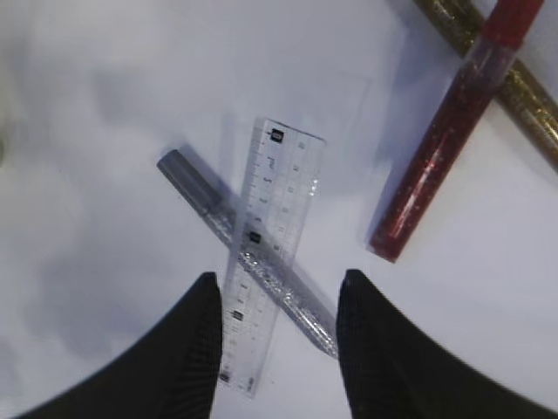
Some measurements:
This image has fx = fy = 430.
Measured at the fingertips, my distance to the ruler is 90 millimeters.
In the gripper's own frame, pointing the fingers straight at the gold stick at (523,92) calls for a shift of 88 millimeters right and 43 millimeters up.
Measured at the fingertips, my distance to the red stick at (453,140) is 86 millimeters.
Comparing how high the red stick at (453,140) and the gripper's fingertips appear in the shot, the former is higher.
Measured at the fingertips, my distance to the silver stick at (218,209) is 89 millimeters.
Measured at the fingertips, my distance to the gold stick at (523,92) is 111 millimeters.
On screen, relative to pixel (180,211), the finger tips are lower.
